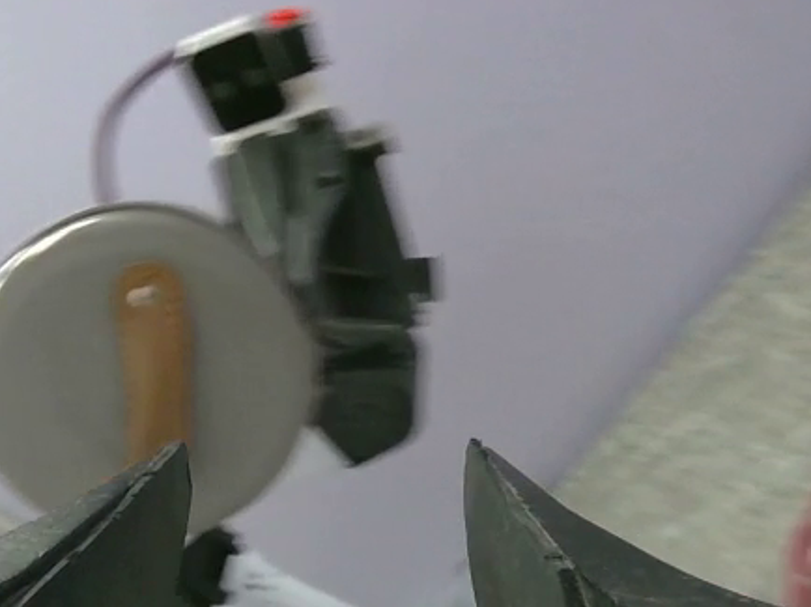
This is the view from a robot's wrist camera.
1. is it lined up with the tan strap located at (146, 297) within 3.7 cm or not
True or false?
False
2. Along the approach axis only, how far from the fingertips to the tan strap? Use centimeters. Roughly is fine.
7
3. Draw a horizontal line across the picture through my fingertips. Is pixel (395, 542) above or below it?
Below
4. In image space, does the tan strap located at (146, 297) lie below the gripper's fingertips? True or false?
False
